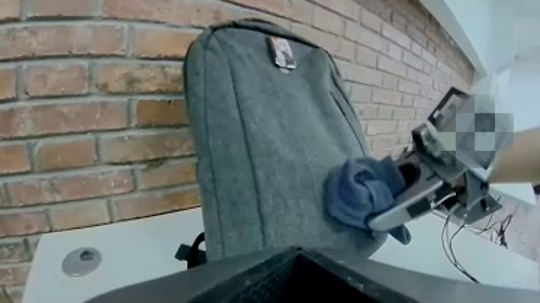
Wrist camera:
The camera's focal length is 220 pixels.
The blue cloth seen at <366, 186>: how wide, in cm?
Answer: Maybe 7 cm.
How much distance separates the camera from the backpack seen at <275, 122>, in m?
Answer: The camera is 0.27 m from the backpack seen at <275, 122>.
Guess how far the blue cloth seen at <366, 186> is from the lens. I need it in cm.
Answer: I'd estimate 24 cm.
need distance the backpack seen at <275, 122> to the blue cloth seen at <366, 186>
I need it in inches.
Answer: Looks like 5 in.
